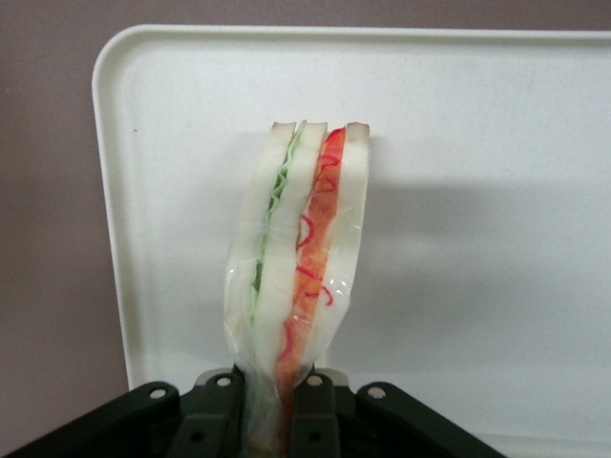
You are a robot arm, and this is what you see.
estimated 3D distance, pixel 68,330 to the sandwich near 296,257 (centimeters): 21.2
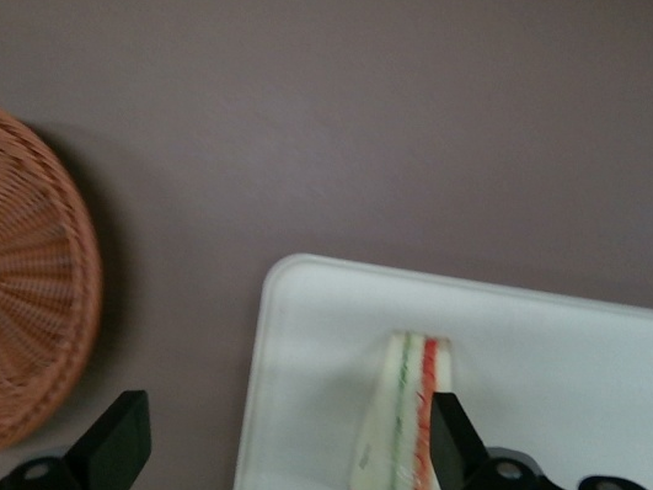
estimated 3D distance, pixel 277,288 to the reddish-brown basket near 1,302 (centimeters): 23.5
